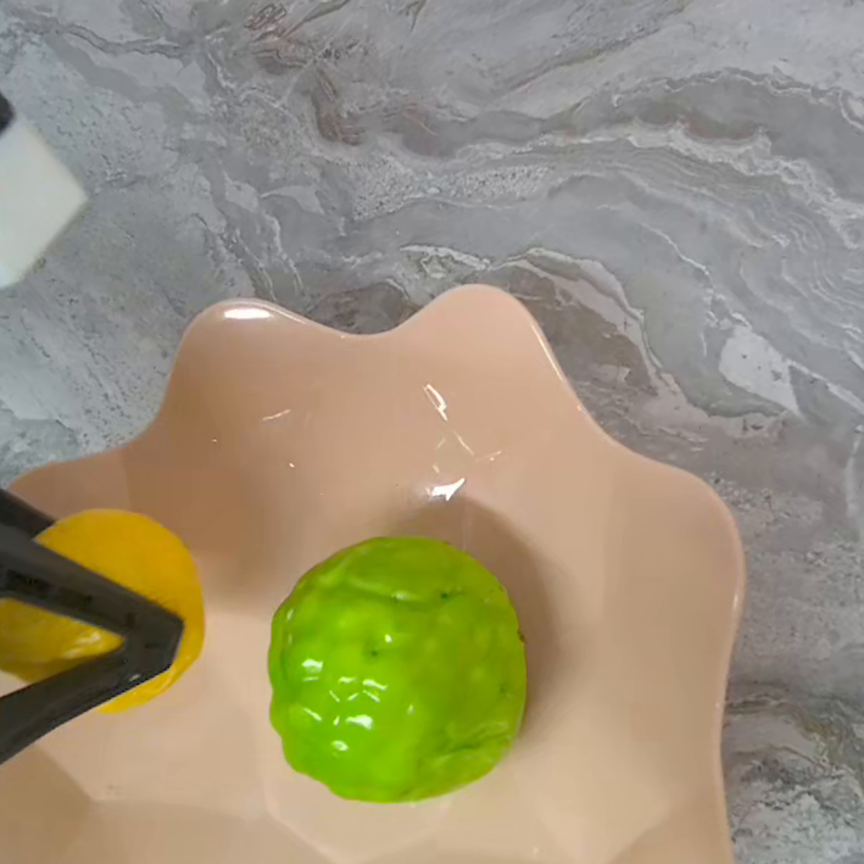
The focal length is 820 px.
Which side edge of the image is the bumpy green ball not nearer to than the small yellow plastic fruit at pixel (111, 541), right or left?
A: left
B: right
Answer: A: left
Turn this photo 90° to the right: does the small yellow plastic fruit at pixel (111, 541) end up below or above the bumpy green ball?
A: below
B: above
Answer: B: above
